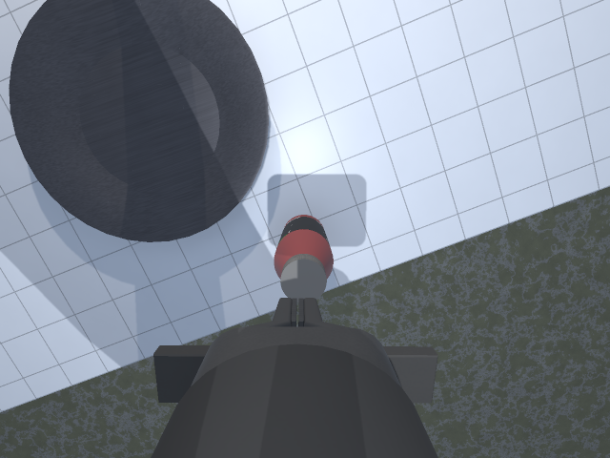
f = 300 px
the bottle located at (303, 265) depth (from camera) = 19.3 cm
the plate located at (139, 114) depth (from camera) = 30.4 cm
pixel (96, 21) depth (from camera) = 28.1 cm
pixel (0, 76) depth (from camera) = 30.1 cm
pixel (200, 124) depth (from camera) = 30.6 cm
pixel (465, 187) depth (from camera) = 32.3 cm
